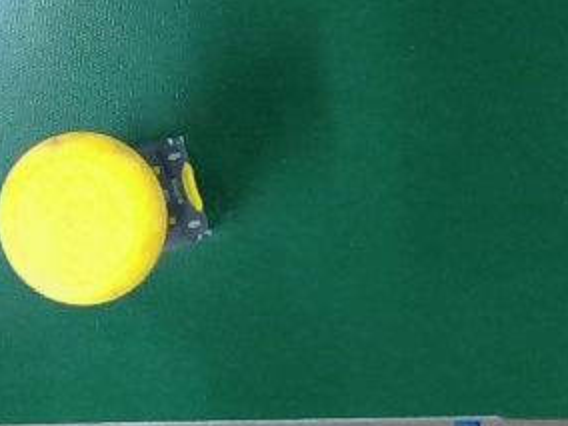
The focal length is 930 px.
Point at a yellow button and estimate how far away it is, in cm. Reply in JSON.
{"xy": [81, 199], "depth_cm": 21.2}
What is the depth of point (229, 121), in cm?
27.4
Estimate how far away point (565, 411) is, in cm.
26.1
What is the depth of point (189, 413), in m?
0.278
